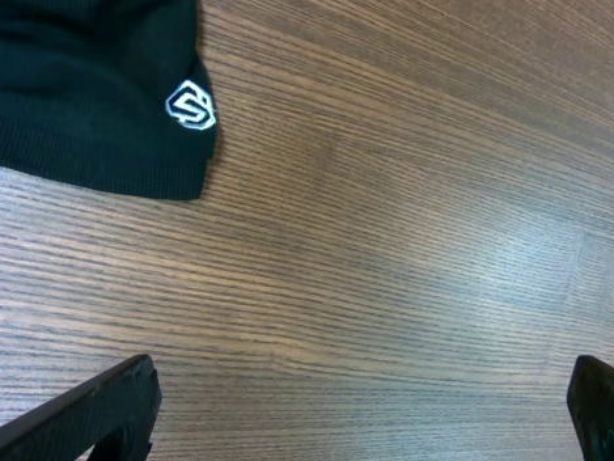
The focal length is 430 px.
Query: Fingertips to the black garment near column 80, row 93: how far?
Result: The fingertips are 11.7 cm from the black garment near column 80, row 93.
